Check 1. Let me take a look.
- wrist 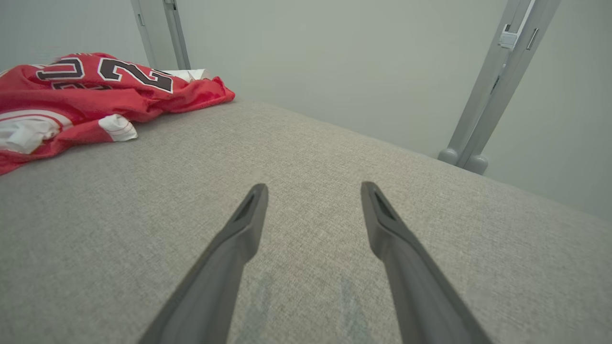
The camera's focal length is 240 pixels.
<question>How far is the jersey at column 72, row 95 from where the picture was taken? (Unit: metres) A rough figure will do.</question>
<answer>0.24 metres</answer>
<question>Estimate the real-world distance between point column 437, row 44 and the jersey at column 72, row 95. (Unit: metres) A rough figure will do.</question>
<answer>0.58 metres</answer>
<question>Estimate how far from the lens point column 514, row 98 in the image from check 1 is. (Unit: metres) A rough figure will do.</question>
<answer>0.43 metres</answer>
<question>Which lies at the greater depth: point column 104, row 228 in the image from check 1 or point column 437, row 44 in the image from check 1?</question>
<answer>point column 437, row 44 in the image from check 1</answer>
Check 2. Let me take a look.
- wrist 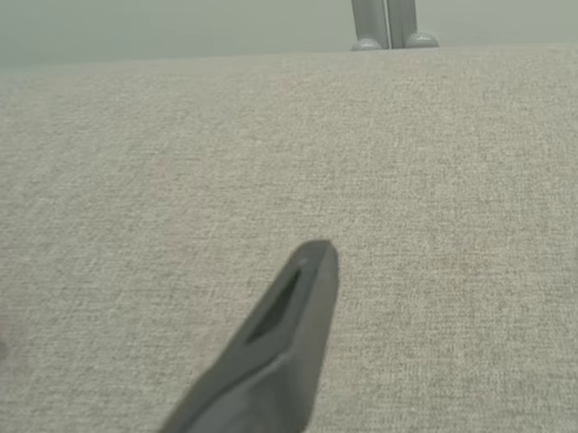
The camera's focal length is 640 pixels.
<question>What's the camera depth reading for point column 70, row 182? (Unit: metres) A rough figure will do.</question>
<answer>0.31 metres</answer>
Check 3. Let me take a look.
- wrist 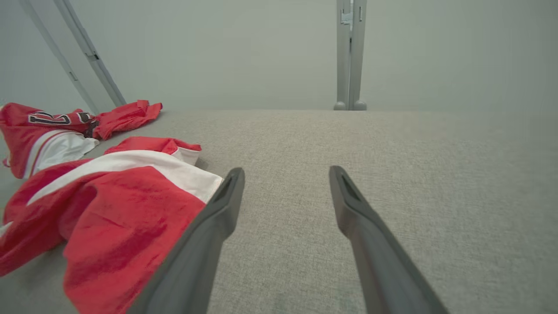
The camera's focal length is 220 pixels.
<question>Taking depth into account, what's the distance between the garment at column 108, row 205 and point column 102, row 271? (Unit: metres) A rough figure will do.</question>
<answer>0.05 metres</answer>
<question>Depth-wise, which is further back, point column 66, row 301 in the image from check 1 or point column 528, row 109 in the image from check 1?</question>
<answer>point column 528, row 109 in the image from check 1</answer>
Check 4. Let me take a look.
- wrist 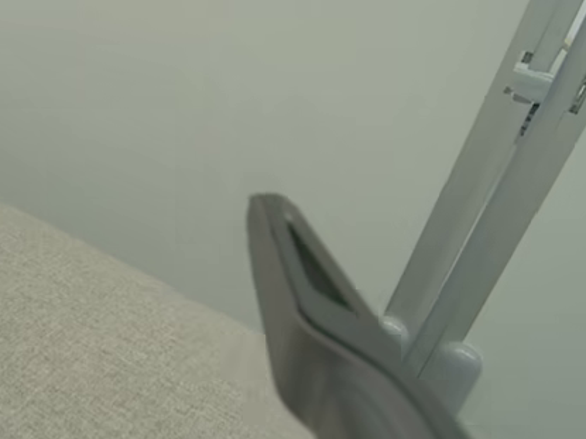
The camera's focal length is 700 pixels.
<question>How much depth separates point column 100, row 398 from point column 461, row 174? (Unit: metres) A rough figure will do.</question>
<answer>0.34 metres</answer>
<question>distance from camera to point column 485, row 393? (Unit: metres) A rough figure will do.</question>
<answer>0.68 metres</answer>
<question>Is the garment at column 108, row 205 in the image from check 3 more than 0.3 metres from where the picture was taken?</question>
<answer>nope</answer>
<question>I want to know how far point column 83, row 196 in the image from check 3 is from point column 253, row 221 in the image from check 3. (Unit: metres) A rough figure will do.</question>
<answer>0.16 metres</answer>
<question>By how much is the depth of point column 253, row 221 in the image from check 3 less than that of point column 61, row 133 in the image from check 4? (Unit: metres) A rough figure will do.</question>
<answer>0.48 metres</answer>
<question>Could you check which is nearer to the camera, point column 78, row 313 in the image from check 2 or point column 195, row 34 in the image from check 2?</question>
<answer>point column 78, row 313 in the image from check 2</answer>
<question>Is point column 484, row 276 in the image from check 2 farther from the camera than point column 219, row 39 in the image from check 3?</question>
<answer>nope</answer>
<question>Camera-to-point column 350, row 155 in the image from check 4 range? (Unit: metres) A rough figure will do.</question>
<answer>0.63 metres</answer>
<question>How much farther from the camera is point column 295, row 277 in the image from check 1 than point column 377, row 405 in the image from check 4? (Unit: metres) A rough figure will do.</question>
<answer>0.06 metres</answer>
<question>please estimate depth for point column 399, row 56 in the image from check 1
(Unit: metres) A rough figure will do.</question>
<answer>0.50 metres</answer>
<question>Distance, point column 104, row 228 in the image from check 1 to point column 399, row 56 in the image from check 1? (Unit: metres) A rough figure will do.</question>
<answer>0.56 metres</answer>
